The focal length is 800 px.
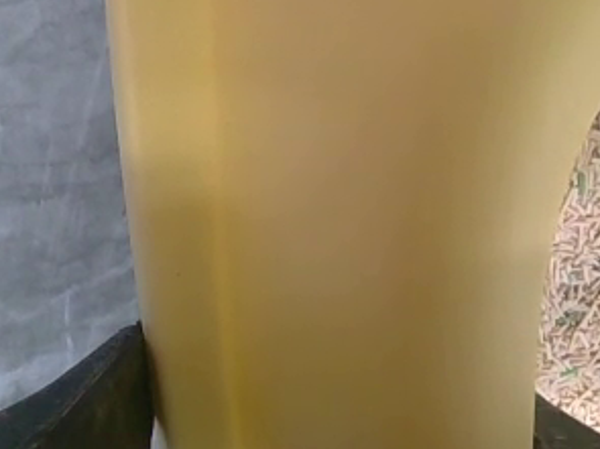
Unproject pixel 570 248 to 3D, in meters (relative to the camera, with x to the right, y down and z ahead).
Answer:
(0.089, 0.008, 0.258)

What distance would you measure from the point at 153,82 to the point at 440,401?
6.1 centimetres

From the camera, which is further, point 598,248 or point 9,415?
point 598,248

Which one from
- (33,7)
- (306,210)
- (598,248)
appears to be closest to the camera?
(306,210)

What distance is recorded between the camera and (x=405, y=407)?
9.6cm

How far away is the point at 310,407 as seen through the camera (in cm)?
11.0

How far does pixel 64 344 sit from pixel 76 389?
0.386 ft

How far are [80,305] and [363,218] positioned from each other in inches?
5.79

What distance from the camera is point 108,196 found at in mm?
216

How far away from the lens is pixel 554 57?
0.08 m

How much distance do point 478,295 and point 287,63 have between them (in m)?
0.04

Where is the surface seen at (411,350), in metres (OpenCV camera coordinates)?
(0.013, 0.015, 0.093)

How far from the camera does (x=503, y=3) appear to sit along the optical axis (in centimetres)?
7.9

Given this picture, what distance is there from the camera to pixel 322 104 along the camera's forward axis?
97mm

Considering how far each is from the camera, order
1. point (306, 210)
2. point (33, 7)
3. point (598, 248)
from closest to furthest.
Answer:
1. point (306, 210)
2. point (33, 7)
3. point (598, 248)

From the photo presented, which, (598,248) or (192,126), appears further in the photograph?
(598,248)

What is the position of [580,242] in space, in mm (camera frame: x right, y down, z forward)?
(93, 6, 259)

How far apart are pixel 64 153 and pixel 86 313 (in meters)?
0.05

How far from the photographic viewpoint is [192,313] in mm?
127

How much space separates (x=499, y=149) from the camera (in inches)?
3.28

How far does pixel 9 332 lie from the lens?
0.22 m
